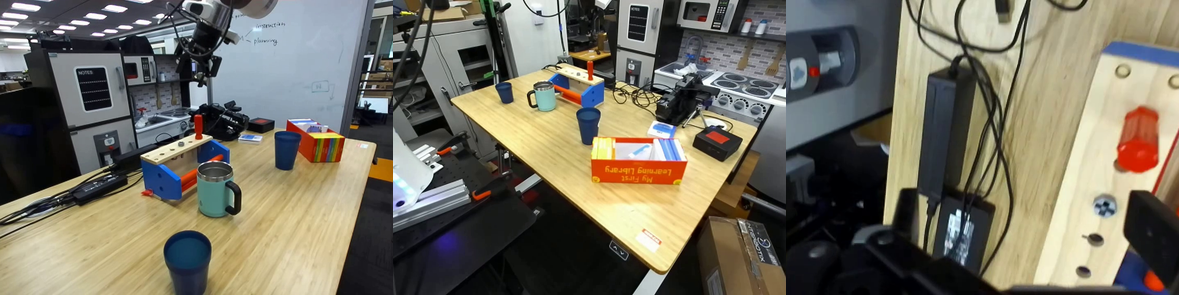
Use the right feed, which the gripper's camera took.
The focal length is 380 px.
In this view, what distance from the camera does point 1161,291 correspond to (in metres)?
0.407

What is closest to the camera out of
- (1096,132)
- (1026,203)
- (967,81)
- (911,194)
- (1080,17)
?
(911,194)

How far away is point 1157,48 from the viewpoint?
351 millimetres

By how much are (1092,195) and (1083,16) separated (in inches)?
7.63

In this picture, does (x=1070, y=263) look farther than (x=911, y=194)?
Yes

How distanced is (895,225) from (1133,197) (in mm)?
96

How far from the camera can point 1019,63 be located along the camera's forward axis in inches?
17.83

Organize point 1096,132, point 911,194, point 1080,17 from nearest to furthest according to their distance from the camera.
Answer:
point 911,194, point 1096,132, point 1080,17

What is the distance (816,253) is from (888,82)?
73.9 cm

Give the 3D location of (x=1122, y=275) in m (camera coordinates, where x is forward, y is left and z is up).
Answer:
(0.425, -0.151, -0.140)

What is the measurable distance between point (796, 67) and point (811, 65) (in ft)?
0.099

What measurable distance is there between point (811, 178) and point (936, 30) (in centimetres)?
162.1

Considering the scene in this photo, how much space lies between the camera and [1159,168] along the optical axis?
1.024ft

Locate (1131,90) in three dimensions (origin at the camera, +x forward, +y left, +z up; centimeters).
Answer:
(30.3, -11.3, 4.4)

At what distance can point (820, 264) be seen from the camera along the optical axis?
98 millimetres

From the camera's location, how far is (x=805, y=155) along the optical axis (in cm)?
193.2

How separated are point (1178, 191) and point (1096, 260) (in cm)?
13.6

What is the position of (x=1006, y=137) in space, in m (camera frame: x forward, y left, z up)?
(0.495, -0.030, 0.012)

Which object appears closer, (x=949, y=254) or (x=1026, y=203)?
(x=1026, y=203)

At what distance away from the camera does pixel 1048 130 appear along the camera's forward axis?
0.468 m

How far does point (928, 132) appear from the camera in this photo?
0.464 m

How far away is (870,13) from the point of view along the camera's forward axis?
2.204ft

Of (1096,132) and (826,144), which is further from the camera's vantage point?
(826,144)
